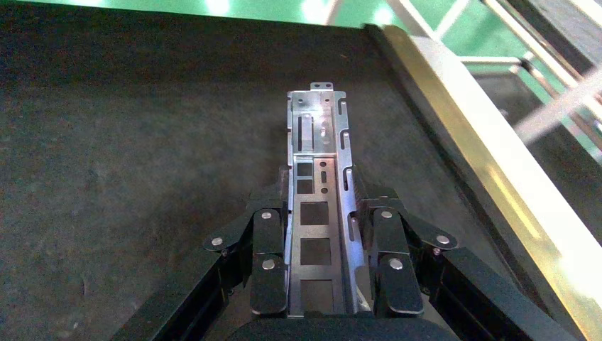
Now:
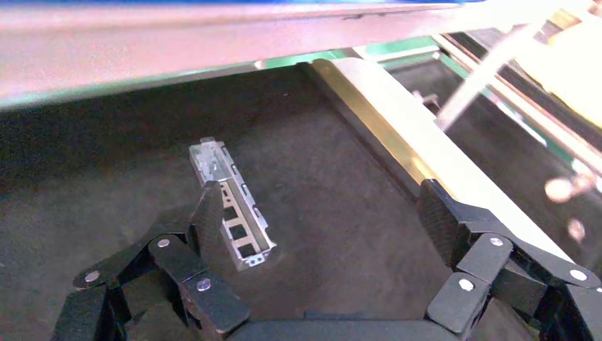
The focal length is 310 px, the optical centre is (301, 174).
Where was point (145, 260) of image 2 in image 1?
on the gripper
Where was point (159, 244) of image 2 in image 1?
on the gripper
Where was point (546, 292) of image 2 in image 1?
on the gripper
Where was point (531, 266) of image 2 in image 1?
on the gripper
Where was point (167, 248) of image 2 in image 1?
on the gripper
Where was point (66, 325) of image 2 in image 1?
on the gripper
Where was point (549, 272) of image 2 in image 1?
on the gripper
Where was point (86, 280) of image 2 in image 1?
on the gripper
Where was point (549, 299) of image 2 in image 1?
on the gripper
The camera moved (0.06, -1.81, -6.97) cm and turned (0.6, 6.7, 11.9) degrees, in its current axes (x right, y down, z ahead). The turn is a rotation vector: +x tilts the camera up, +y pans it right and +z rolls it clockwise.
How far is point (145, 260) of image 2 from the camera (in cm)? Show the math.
Match in image 1: it moves with the camera, so can't triangulate
Estimated depth ≈ 10.6 cm
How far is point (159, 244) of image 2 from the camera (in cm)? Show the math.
Match in image 1: it moves with the camera, so can't triangulate
Estimated depth ≈ 10.6 cm
